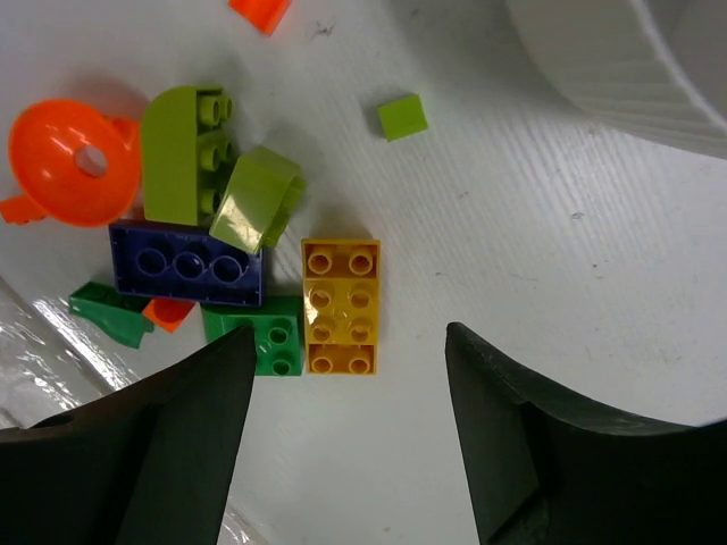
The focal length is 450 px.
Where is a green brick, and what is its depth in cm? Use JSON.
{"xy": [402, 118], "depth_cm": 16.2}
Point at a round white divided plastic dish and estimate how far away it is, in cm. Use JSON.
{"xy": [637, 63], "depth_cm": 8.8}
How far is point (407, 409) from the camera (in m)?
0.233
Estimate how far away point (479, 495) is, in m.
0.107
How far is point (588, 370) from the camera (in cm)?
22.2
